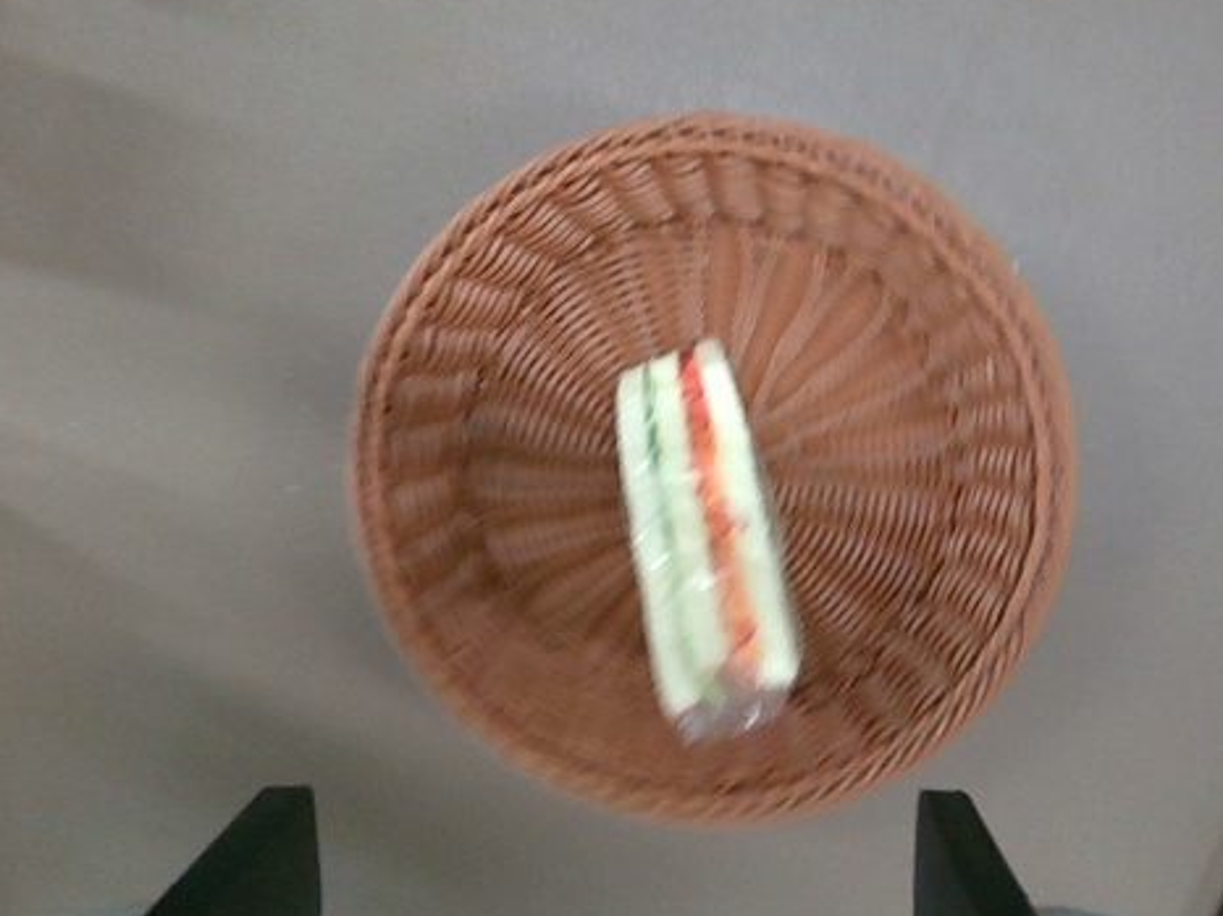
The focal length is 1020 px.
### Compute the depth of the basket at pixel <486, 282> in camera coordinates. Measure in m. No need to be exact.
0.41 m

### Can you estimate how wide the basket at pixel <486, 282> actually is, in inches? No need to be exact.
11 in

